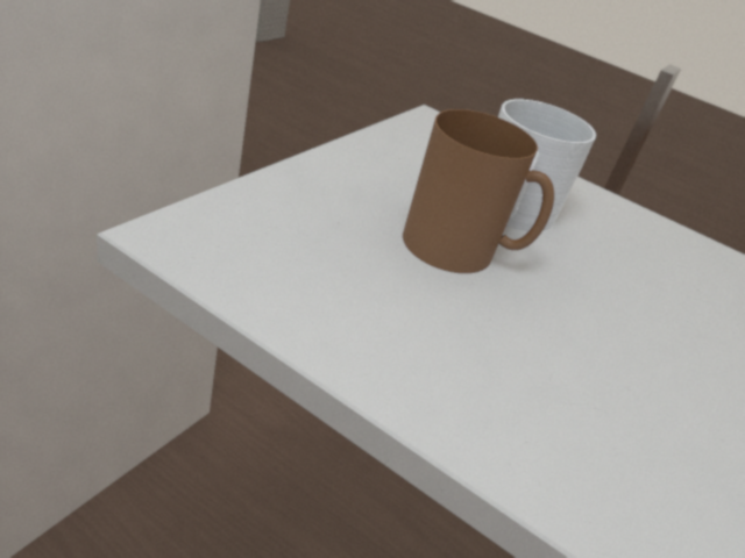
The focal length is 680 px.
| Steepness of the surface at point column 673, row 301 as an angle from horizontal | 0 deg |
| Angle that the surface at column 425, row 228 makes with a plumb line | 1 deg |
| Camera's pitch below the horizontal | 35 deg |
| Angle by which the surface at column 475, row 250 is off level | 89 deg |
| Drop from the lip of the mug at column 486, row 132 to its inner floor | 109 millimetres |
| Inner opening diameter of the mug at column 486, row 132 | 86 millimetres |
